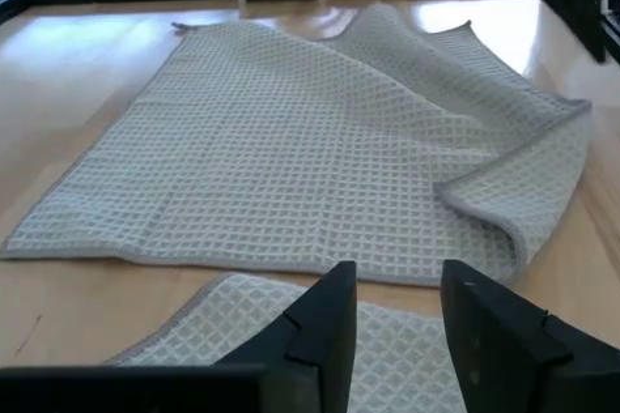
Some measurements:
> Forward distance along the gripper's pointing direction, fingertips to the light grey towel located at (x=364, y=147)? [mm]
about 217 millimetres
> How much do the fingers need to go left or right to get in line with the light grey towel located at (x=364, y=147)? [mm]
left by 6 millimetres
